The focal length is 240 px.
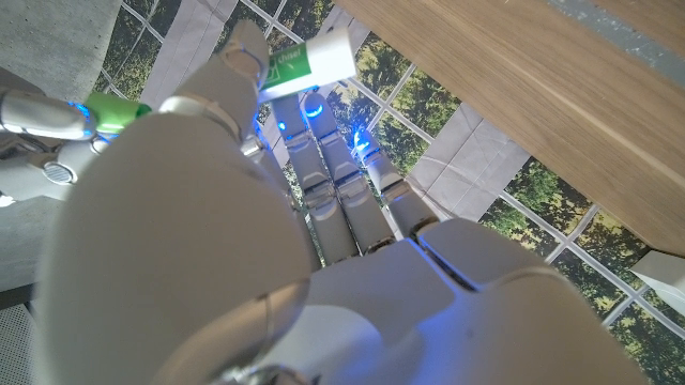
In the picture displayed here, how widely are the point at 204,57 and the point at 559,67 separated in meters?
0.720

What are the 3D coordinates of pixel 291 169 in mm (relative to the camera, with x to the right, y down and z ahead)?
(-106, -61, 557)

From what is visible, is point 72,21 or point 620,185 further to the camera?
point 72,21

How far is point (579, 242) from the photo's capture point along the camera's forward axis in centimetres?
41.2

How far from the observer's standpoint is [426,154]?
47.7 cm

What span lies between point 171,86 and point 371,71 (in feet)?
1.805

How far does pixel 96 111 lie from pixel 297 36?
527 millimetres

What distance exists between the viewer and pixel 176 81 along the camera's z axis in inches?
25.66

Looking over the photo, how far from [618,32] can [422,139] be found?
29.6cm

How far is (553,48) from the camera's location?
235 mm

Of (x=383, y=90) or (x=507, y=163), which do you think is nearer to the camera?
(x=507, y=163)

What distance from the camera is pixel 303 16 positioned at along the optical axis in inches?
21.45

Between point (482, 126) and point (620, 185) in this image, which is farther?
point (482, 126)

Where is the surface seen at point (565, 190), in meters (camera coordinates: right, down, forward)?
(0.399, -0.012, 0.419)

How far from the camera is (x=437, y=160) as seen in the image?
0.471 metres

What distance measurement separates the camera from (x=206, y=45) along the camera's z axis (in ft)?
2.043

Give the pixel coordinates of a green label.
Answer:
(289, 65)

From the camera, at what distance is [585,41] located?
0.683 feet
